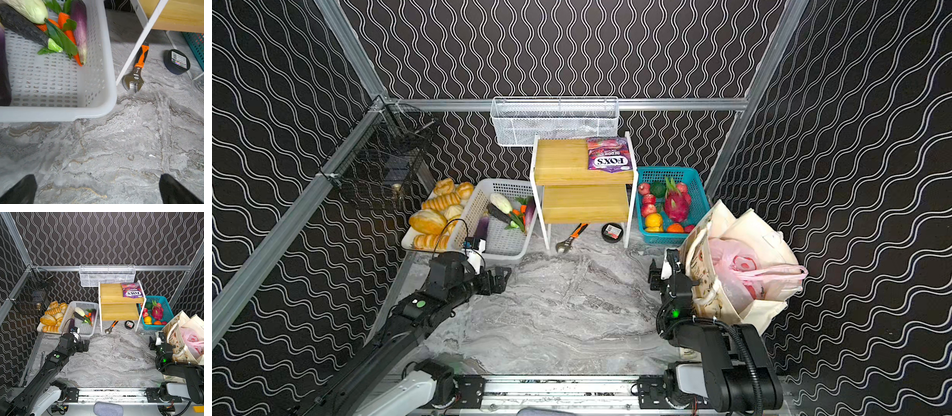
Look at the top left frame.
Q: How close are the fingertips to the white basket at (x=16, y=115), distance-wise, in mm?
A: Around 115 millimeters
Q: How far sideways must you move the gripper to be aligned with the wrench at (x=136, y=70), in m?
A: Right: 0.111 meters
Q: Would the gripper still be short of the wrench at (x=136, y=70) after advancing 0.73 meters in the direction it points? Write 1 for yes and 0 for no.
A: 0
